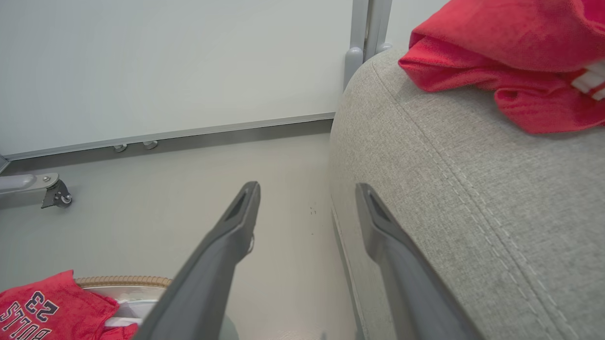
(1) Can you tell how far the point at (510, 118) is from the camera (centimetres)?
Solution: 14.6 centimetres
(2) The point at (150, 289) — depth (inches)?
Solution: 11.8 inches
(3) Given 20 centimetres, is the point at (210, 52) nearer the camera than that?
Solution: no
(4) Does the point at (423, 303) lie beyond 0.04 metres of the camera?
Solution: yes
